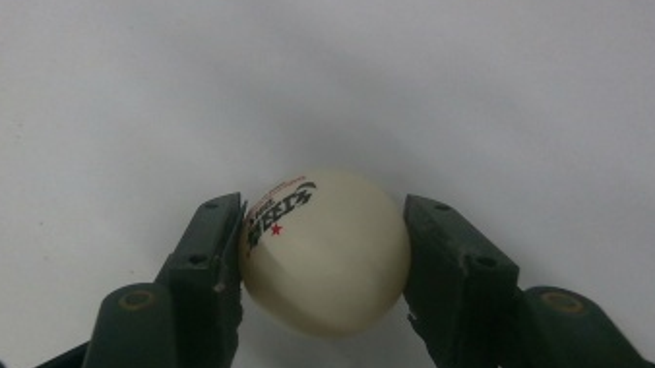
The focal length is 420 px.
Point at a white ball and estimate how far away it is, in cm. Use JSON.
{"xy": [328, 250], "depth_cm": 8.3}
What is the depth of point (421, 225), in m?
0.091
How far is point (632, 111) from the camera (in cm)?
14.5
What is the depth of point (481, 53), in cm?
14.6
